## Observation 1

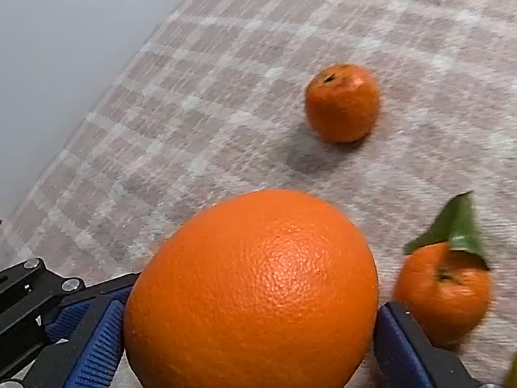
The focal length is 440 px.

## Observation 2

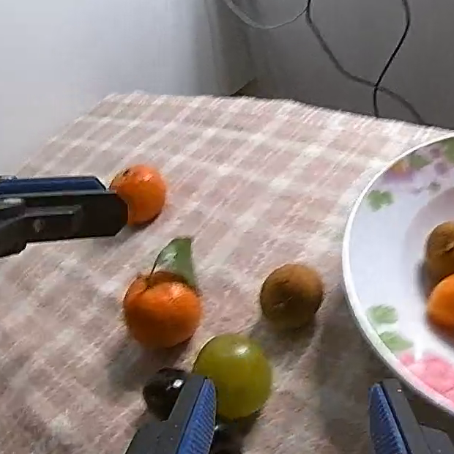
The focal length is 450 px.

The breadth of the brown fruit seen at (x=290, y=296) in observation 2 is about 2.7 cm.
